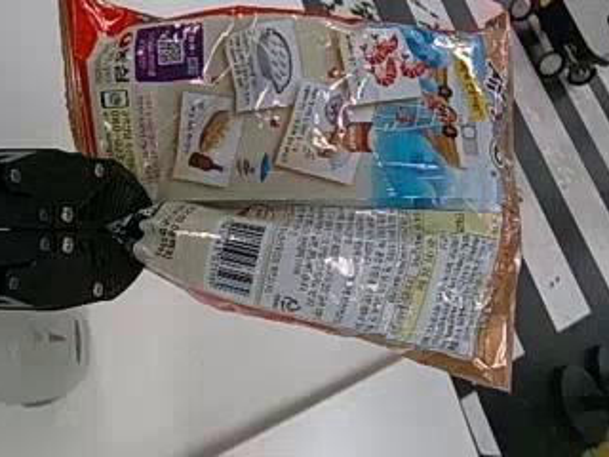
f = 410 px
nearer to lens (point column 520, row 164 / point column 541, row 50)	Point column 520, row 164.
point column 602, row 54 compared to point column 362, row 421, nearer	Point column 362, row 421.
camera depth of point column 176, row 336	0.32 m.
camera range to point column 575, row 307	2.20 m.
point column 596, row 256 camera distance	2.55 m.
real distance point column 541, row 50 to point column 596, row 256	1.79 m.
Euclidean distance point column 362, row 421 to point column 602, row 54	3.56 m.
